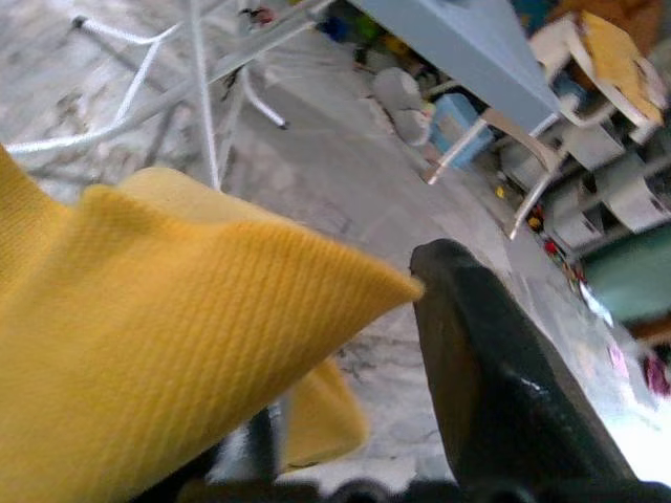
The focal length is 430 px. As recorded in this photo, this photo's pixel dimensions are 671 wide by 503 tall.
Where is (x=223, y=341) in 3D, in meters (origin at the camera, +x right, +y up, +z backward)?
(-0.018, -0.015, -0.068)

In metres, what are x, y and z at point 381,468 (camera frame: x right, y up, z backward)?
(0.106, -0.507, -0.965)

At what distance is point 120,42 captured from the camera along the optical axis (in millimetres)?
1083

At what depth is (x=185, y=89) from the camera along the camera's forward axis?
0.74 metres

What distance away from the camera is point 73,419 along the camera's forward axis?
0.221 feet

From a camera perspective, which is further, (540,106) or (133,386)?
(540,106)

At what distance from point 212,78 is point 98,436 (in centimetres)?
76.3

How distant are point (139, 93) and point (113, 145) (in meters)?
0.18

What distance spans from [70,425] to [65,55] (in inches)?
46.19

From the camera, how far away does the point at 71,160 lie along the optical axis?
0.88 meters

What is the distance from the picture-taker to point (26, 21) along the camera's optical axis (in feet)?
3.13

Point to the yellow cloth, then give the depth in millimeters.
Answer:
(158, 357), 69 millimeters

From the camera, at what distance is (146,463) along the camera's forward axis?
0.210ft

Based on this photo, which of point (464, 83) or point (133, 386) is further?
point (464, 83)

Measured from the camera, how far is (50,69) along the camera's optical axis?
0.94m

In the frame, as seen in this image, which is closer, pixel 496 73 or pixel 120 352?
pixel 120 352

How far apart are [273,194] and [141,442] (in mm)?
1103

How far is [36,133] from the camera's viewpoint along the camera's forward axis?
0.85 m
